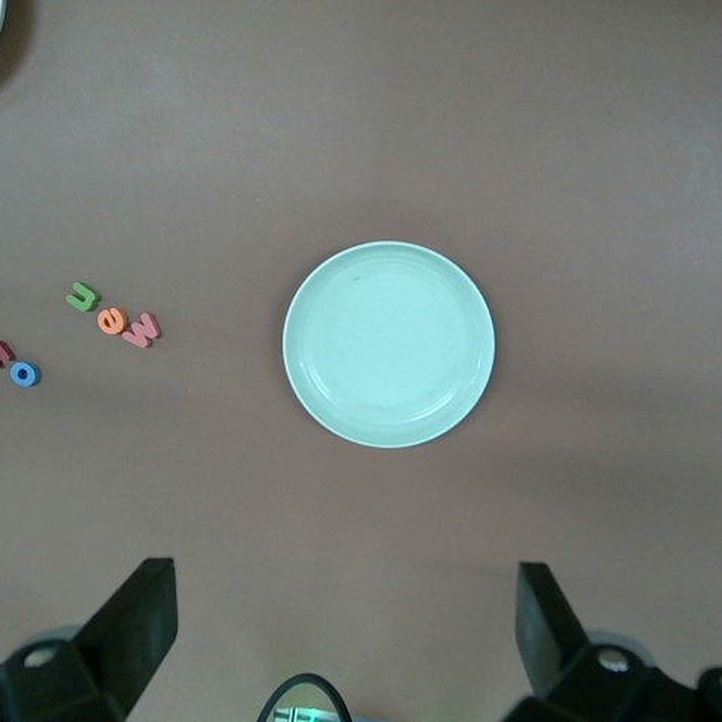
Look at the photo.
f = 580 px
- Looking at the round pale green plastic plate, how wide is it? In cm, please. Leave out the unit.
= 19.5
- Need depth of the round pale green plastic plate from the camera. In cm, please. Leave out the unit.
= 56.4
